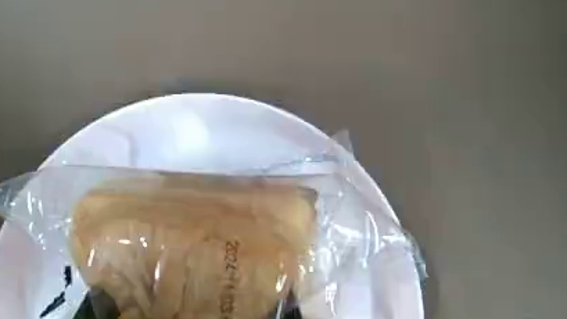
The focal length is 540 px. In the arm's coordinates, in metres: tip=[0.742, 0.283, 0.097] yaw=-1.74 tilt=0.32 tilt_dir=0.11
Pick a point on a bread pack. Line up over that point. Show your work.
Bread pack: at (192, 253)
Going straight down, the gripper lands at: (198, 290)
Error right in the image ≈ -0.001 m
Error up in the image ≈ 0.011 m
Image right, in the arm's axes = (cos(yaw), sin(yaw)) = (cos(-1.74), sin(-1.74)) = (-0.168, -0.986)
Image up, in the arm's axes = (-sin(yaw), cos(yaw)) = (0.986, -0.168)
Move = error right × image right + error up × image up = -0.001 × (-0.168, -0.986) + 0.011 × (0.986, -0.168) = (0.011, -0.001) m
Target = tip + move = (0.742, 0.283) + (0.011, -0.001) = (0.753, 0.282) m
Length of the move = √(0.011² + (-0.001)²) = 0.011 m
Lined up already (within 0.02 m)? 0.011 < 0.02, so yes
